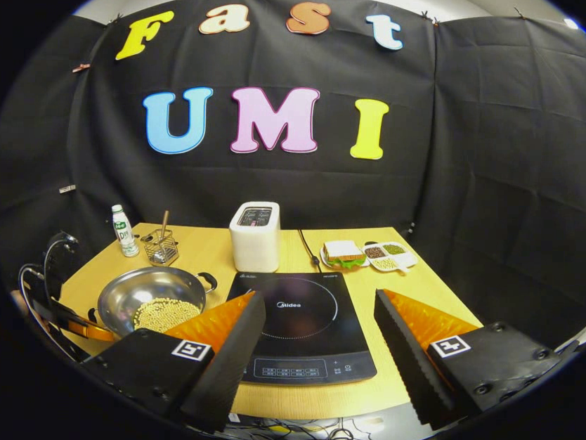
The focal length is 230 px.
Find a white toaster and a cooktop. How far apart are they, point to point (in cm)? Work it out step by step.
White toaster: at (255, 228), depth ≈ 56.8 cm
Cooktop: at (311, 351), depth ≈ 30.2 cm
Gap in the image plane ≈ 25.8 cm
Depth gap = 56.8 - 30.2 = 26.6 cm
Straight-line distance = √(gap in the image plane² + depth gap²) = √(25.8² + 26.6²) = 37.1 cm
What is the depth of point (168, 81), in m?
0.708
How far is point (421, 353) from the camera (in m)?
0.065
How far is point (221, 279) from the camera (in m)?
0.570
